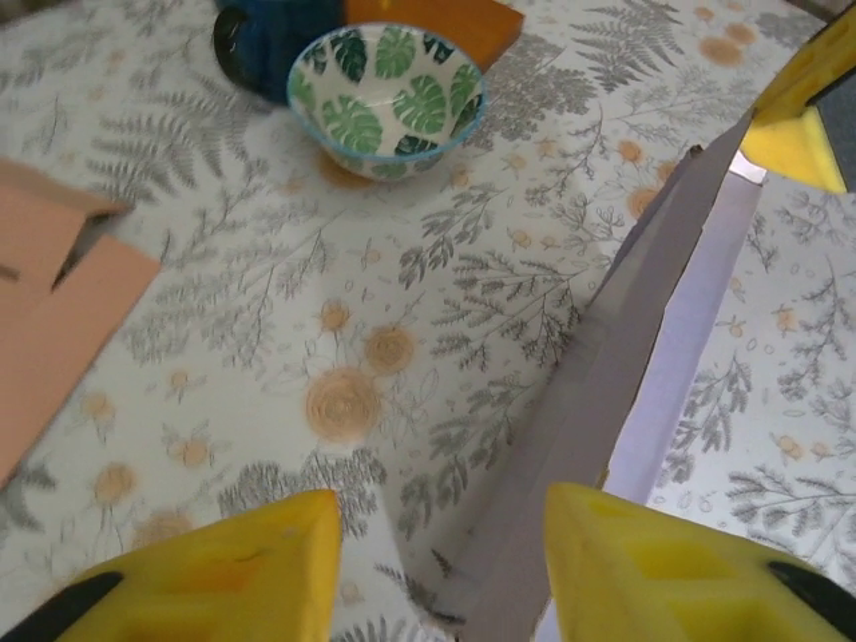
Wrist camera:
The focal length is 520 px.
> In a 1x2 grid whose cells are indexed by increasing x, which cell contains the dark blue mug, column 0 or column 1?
Column 0
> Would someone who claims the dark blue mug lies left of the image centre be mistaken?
No
